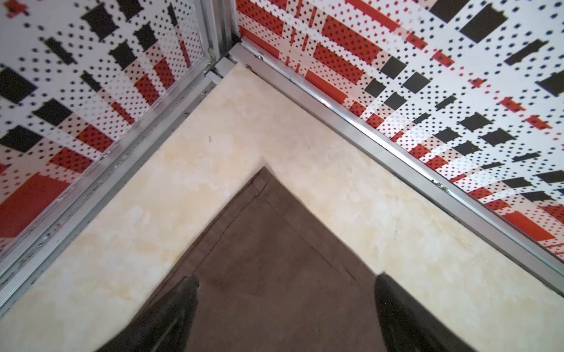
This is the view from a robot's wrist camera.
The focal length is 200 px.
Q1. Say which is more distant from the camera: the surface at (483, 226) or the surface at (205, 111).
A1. The surface at (483, 226)

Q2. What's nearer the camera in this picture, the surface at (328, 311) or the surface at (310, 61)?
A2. The surface at (328, 311)

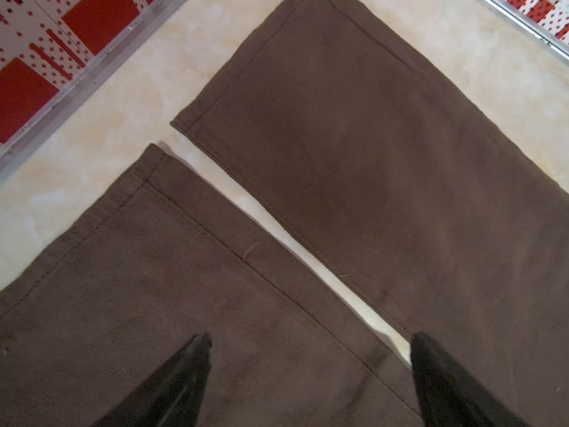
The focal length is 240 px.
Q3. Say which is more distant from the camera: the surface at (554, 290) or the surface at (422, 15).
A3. The surface at (422, 15)

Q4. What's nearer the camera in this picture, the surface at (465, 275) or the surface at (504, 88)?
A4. The surface at (465, 275)

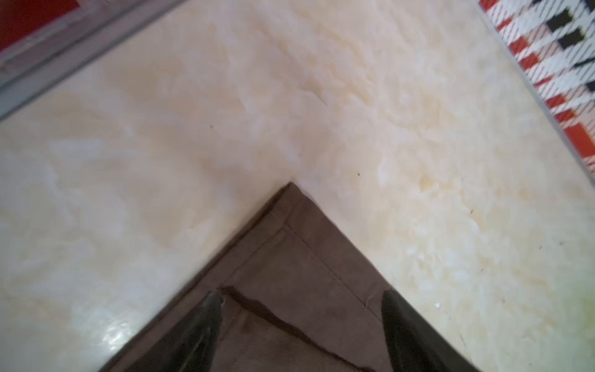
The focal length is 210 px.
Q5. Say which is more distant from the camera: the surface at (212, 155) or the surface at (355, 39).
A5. The surface at (355, 39)

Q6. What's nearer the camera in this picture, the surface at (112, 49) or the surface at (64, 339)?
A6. The surface at (64, 339)

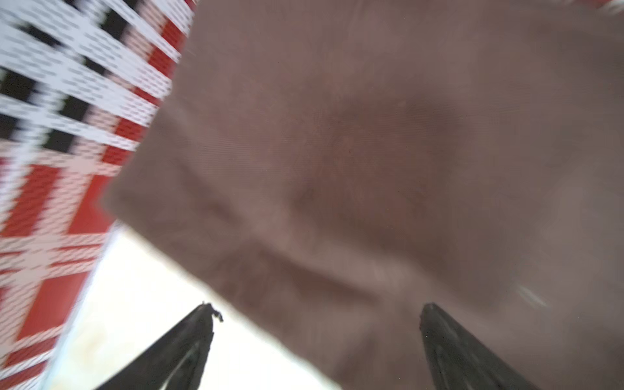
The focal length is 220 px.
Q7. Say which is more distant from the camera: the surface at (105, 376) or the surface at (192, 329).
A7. The surface at (105, 376)

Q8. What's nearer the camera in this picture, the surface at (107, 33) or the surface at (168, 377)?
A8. The surface at (168, 377)

